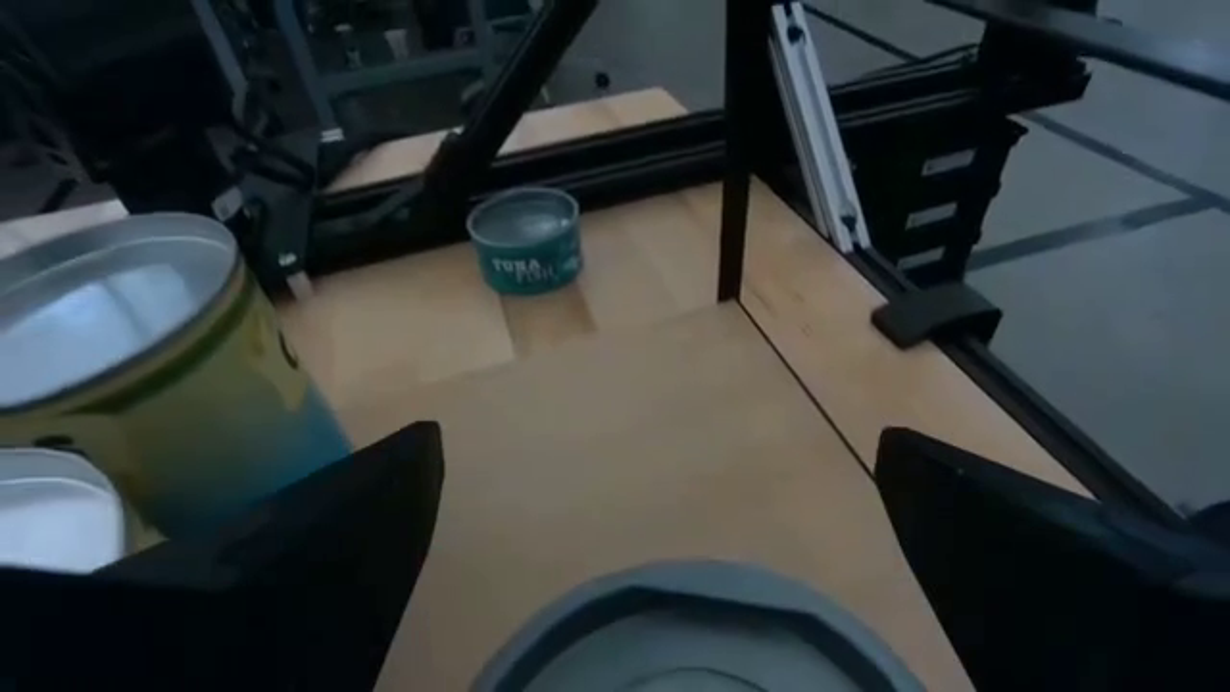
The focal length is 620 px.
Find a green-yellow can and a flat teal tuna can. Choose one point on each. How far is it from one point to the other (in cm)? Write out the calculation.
Green-yellow can: at (143, 375), depth ≈ 12.0 cm
Flat teal tuna can: at (523, 243), depth ≈ 33.9 cm
Offset across the image ≈ 7.6 cm
Depth offset = 33.9 - 12.0 = 21.9 cm
Total distance = sqrt(offset across the image^2 + depth offset^2) = sqrt(7.6^2 + 21.9^2) = 23.2 cm
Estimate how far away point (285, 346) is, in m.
0.157
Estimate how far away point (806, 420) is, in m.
0.216
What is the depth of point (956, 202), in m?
0.496
